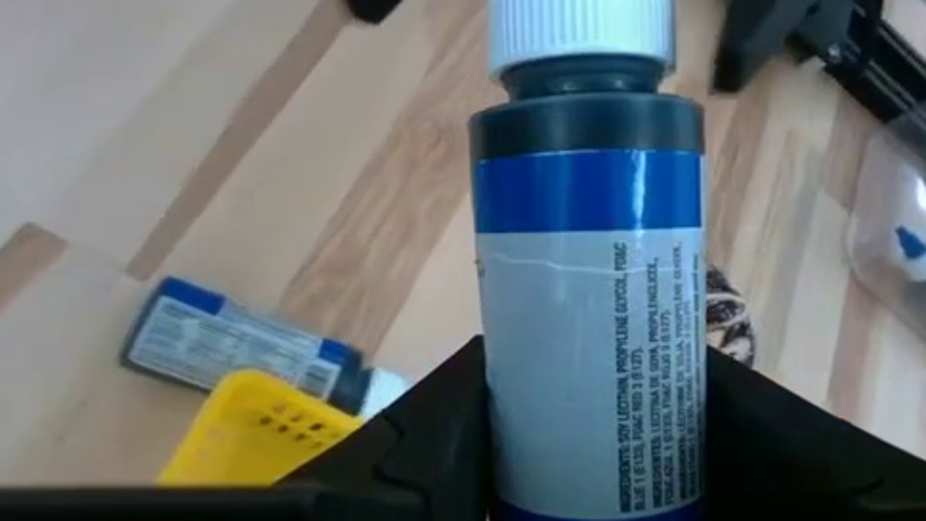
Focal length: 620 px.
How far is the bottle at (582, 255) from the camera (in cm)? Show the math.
Real size ≈ 3.1 cm
Edge pixels: (475, 257), (704, 254)
Size in the image = √((704 - 475)² + (257 - 254)²) = 229 px
Depth = focal length · real size / size in the image = 620 · 3.1 / 229 = 8.4 cm
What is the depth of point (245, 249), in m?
0.257
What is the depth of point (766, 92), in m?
0.450
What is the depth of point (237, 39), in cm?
27.9
